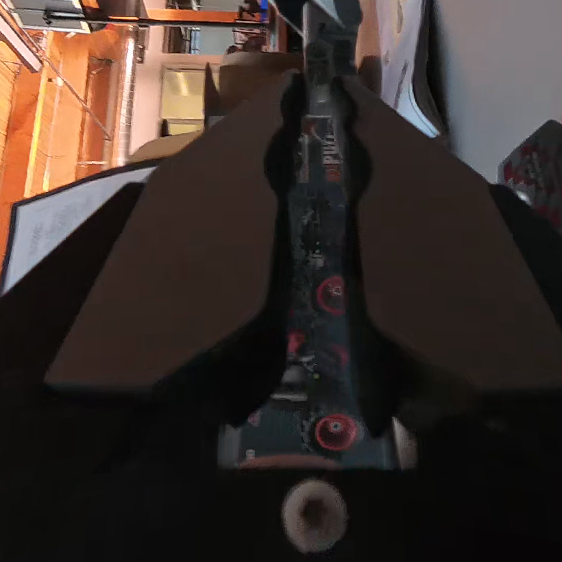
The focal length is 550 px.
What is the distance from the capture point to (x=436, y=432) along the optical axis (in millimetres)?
65

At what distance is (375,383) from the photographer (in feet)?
0.258

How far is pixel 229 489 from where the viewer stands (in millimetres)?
59

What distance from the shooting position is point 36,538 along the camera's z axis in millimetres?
58

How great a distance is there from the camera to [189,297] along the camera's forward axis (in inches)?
3.13

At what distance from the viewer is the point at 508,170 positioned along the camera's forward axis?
16.1cm
